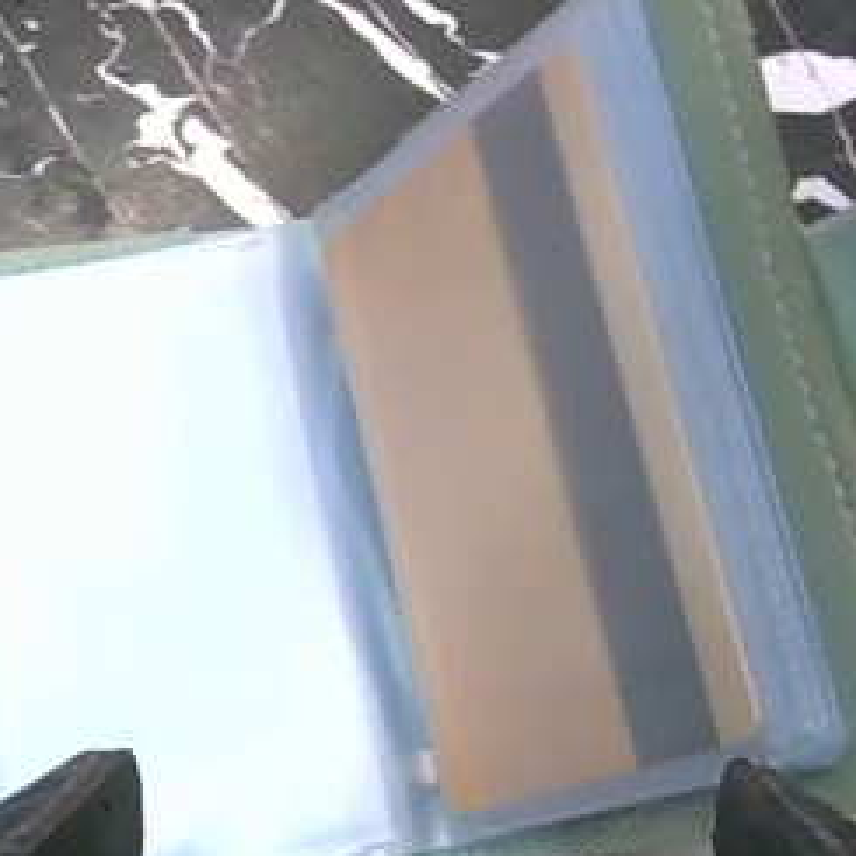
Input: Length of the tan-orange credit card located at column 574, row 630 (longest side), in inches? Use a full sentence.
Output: Lengthwise, the tan-orange credit card located at column 574, row 630 comes in at around 3.3 inches.
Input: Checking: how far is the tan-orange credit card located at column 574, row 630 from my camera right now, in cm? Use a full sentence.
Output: In camera coordinates, the tan-orange credit card located at column 574, row 630 has a depth of 16.9 centimetres.
